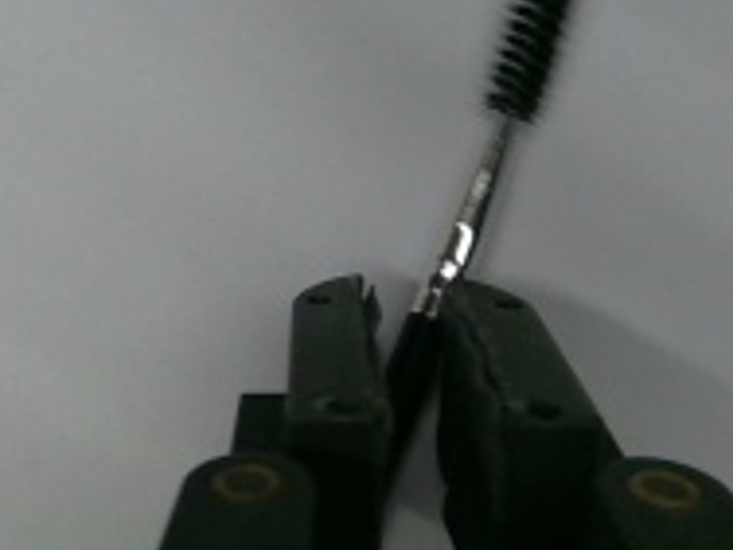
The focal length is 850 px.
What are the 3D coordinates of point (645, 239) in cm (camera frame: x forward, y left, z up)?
(11.4, -3.7, 0.5)

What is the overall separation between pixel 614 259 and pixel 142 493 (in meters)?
0.069

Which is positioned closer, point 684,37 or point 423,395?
point 423,395

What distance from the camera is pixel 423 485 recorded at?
9.2cm

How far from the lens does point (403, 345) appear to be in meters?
0.094

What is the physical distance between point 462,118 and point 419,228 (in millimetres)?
16

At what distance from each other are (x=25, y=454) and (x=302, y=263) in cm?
4.5

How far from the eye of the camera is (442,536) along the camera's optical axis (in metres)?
0.101

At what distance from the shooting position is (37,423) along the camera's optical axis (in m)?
0.110

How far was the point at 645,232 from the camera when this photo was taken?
11.4cm

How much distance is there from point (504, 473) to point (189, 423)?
0.054m

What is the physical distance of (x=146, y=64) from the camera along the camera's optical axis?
118mm

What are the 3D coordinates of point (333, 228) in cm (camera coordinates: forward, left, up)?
(11.4, 0.5, 0.6)

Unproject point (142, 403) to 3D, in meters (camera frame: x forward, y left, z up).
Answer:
(0.111, 0.030, -0.017)

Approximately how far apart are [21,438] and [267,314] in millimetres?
37

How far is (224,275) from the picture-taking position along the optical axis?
0.372 ft

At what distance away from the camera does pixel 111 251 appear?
4.48 inches

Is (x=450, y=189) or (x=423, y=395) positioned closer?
(x=423, y=395)

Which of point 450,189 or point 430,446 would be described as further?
point 450,189

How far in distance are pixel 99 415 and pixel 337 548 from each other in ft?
0.170

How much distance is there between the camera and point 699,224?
11.4 cm
